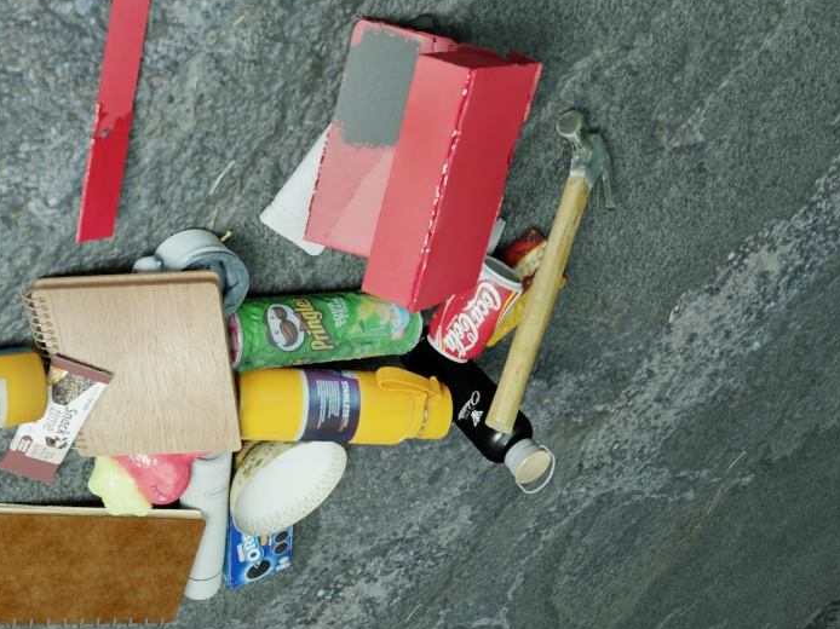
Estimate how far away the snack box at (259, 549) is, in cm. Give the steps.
Edge pixels: (234, 520), (234, 588)
Actual size across the line of sight ≈ 8.0 cm
Size in the image = 588 − 520 = 68 px
Focal length ≈ 1110 px
Depth = focal length × actual size ÷ size in the image = 1110 × 8.0 ÷ 68 = 130.6 cm
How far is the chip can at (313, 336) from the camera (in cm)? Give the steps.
Edge pixels: (228, 337), (422, 316)
Actual size across the line of sight ≈ 19.4 cm
Size in the image = √((422 − 228)² + (337 − 316)²) = 195 px
Depth = focal length × actual size ÷ size in the image = 1110 × 19.4 ÷ 195 = 110.4 cm
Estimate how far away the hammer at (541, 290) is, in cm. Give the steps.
Edge pixels: (581, 113), (504, 432)
Actual size across the line of sight ≈ 34.0 cm
Size in the image = √((581 − 504)² + (432 − 113)²) = 328 px
Depth = focal length × actual size ÷ size in the image = 1110 × 34.0 ÷ 328 = 115.1 cm
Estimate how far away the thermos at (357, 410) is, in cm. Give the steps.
Edge pixels: (238, 408), (452, 405)
Actual size across the line of sight ≈ 21.9 cm
Size in the image = √((452 − 238)² + (408 − 405)²) = 214 px
Depth = focal length × actual size ÷ size in the image = 1110 × 21.9 ÷ 214 = 113.6 cm
